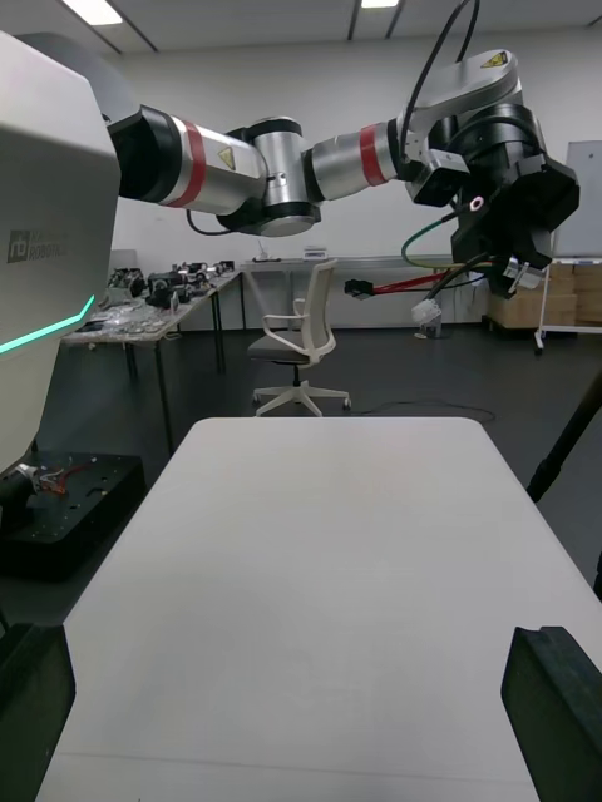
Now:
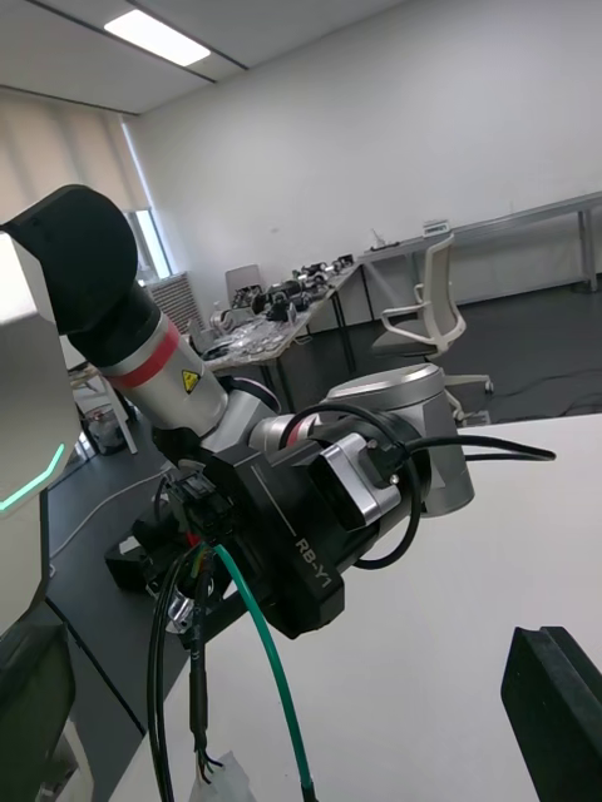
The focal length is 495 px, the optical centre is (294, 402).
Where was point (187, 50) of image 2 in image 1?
[99, 11]
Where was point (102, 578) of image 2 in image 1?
out of view
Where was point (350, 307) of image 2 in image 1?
[226, 312]
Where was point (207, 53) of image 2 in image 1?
[119, 20]
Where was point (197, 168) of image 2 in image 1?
hidden
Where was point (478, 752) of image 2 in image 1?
[371, 653]
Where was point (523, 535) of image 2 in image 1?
[400, 499]
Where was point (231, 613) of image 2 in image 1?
moved
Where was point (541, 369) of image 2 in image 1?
[391, 394]
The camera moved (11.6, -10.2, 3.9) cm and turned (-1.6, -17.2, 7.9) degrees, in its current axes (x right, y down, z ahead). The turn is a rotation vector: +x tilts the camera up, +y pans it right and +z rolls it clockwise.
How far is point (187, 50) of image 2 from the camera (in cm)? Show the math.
In image 1: (99, 11)
Lens distortion: too large to triangulate
Depth: about 383.1 cm
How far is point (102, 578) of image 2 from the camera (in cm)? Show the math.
In image 1: out of view, so can't triangulate
Depth: about 230.4 cm
